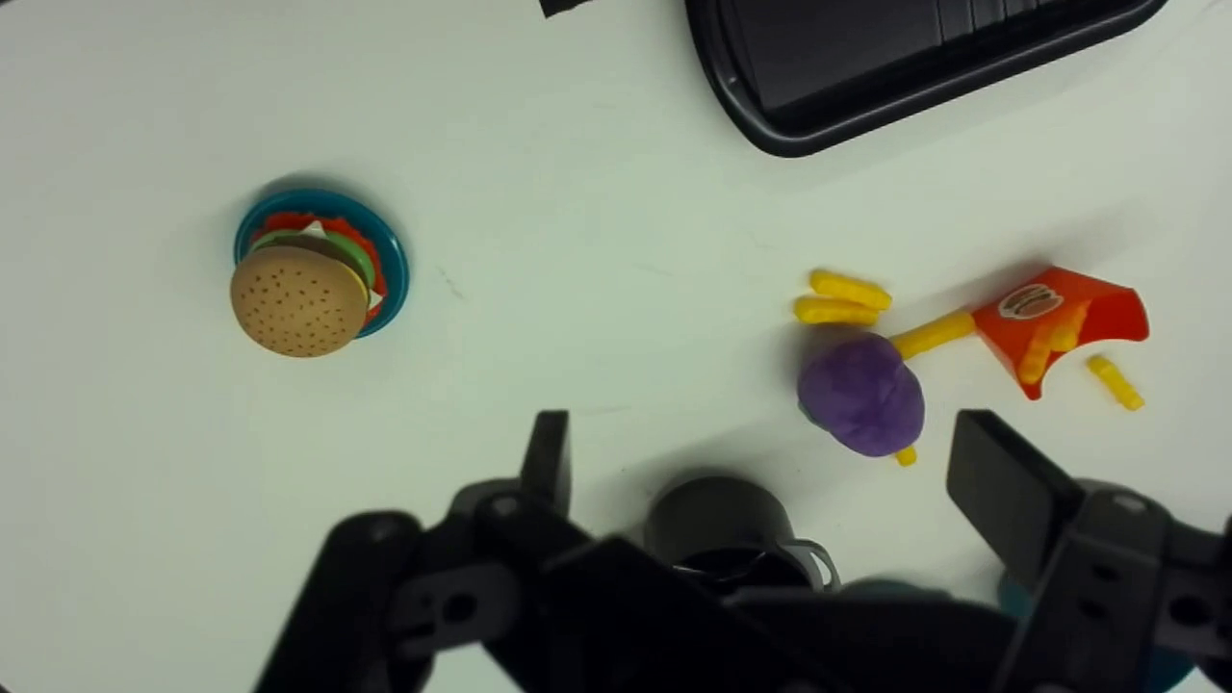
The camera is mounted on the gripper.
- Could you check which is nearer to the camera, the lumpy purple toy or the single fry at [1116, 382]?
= lumpy purple toy
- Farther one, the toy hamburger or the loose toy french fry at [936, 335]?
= loose toy french fry
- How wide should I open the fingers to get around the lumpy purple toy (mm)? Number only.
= 65
